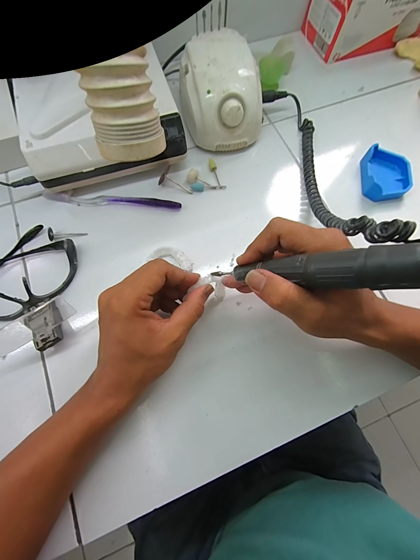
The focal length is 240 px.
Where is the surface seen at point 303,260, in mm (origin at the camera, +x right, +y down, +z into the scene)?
(70, -14, 181)

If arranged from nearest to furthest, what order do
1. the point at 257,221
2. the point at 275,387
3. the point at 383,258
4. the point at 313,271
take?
the point at 383,258 < the point at 313,271 < the point at 275,387 < the point at 257,221

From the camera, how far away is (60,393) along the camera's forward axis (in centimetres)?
26.4

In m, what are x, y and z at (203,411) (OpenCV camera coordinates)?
(-0.007, 0.141, 0.260)

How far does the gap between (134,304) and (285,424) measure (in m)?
0.20

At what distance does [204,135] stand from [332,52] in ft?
0.97

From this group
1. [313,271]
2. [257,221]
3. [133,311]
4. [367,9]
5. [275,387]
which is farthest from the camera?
[367,9]

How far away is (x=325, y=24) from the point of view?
0.41 metres

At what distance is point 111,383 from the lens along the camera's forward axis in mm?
214

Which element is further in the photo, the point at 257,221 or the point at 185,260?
the point at 257,221

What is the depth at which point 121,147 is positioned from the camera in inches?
8.19

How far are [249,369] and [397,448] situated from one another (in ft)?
3.73

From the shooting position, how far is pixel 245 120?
0.33 m

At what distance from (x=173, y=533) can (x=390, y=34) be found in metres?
0.92

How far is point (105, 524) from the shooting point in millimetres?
230

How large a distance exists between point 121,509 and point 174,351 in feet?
0.54

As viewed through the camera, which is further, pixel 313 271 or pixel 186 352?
pixel 186 352

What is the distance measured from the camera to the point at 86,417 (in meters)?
0.21

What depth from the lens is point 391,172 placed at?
35.7cm

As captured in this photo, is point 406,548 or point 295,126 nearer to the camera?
point 406,548

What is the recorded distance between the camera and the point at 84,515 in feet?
0.77

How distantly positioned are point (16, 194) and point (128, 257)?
7.49 inches

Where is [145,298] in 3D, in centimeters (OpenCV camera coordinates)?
(-5.6, 1.6, 21.2)
